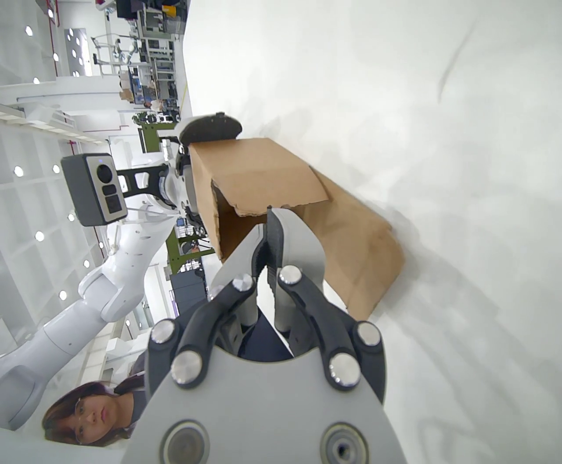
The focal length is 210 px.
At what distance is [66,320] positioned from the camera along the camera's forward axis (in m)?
0.41

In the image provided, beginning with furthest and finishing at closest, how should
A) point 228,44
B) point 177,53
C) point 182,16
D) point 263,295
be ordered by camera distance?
point 177,53 → point 182,16 → point 263,295 → point 228,44

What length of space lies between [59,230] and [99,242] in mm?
1155

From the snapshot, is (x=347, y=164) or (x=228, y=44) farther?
(x=228, y=44)

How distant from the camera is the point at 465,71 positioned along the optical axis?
0.222 ft

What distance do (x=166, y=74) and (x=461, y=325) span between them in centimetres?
564.8

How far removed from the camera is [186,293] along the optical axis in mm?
5190

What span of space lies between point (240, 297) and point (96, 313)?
1.734 feet

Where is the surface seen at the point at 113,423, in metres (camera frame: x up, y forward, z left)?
(-0.640, 0.600, 0.505)

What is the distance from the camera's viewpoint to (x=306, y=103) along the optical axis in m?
0.15

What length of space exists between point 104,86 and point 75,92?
557mm

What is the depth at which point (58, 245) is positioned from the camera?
14.715ft

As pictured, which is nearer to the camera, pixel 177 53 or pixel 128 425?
pixel 128 425

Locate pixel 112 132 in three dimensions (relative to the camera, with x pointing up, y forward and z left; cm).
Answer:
(233.7, 522.6, 412.1)

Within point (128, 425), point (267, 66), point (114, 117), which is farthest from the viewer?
point (114, 117)

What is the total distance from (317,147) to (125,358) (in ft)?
21.64

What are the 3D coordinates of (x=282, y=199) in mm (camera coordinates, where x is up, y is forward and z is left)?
(16, 142, -6)

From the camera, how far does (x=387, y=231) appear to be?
110 millimetres

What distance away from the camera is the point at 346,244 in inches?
5.46

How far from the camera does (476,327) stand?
8.1cm

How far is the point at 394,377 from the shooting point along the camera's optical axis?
0.13 metres

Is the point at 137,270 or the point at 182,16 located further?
the point at 182,16

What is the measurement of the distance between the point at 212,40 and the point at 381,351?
42.7 cm
